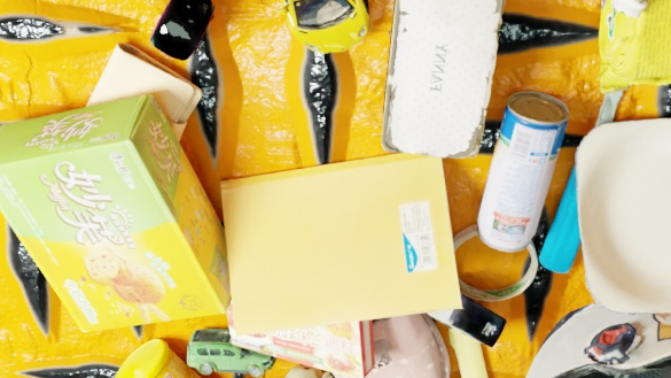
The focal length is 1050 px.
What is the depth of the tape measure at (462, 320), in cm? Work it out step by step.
Opposite edges: (431, 312), (495, 344)
Real span ≈ 6.8 cm
Span in pixels = √((495 - 431)² + (344 - 312)²) = 72 px
Distance = focal length × real span / span in pixels = 1050 × 6.8 / 72 = 99.2 cm
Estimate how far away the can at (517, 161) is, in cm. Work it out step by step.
Opposite edges: (544, 93), (499, 251)
Real span ≈ 14.1 cm
Span in pixels = √((544 - 499)² + (251 - 93)²) = 164 px
Distance = focal length × real span / span in pixels = 1050 × 14.1 / 164 = 90.3 cm
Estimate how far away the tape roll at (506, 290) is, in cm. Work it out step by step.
Opposite edges: (454, 248), (535, 248)
Real span ≈ 7.6 cm
Span in pixels = 535 - 454 = 81 px
Distance = focal length × real span / span in pixels = 1050 × 7.6 / 81 = 98.5 cm
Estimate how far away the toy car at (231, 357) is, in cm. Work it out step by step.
Opposite edges: (186, 353), (274, 358)
Real span ≈ 8.9 cm
Span in pixels = √((274 - 186)² + (358 - 353)²) = 88 px
Distance = focal length × real span / span in pixels = 1050 × 8.9 / 88 = 106.2 cm
